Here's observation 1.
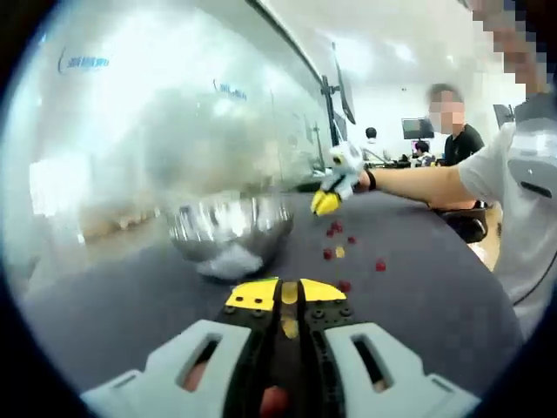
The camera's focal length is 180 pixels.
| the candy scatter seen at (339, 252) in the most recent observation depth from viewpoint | 0.29 metres |
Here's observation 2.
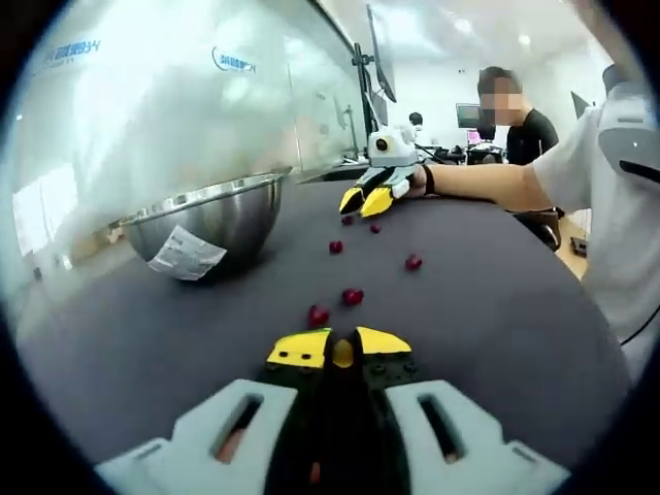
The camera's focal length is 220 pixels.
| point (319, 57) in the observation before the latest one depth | 2.04 metres |
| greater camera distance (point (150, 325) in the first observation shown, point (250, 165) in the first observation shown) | Point (250, 165) in the first observation shown |
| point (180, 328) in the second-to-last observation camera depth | 0.15 metres |
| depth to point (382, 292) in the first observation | 0.18 metres |
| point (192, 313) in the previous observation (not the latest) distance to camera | 0.18 metres |
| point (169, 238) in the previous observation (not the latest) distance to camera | 0.47 metres |
